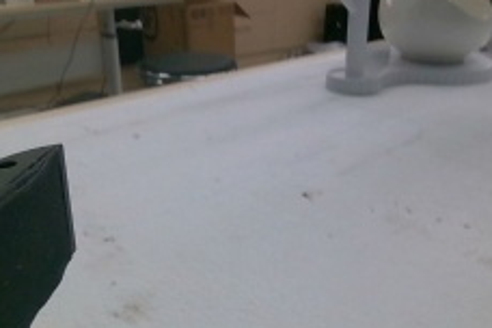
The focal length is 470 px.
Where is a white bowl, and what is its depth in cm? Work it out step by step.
Pixel: (436, 16)
Opposite edges: (381, 3), (487, 39)
Size in the image = √((487 − 381)² + (39 − 3)²) = 112 px
Actual size ≈ 12.4 cm
Depth = focal length × actual size ÷ size in the image = 470 × 12.4 ÷ 112 = 52.0 cm
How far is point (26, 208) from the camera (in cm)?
7.5
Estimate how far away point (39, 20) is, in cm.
187.6
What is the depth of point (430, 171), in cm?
30.6
